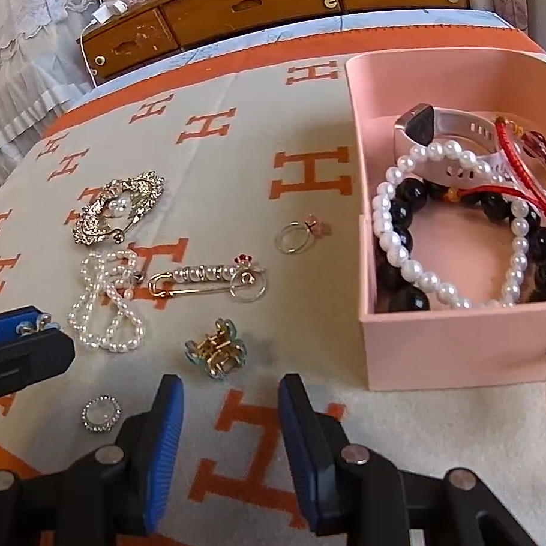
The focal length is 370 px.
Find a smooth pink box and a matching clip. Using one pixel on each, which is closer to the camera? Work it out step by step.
Smooth pink box: pixel (469, 350), depth ~ 8.3 cm
Matching clip: pixel (217, 348), depth ~ 14.0 cm
Compare the depths: 8.3 < 14.0
Closer to the camera: smooth pink box
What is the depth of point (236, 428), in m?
0.129
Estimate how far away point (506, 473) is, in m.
0.081
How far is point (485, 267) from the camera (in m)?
0.121
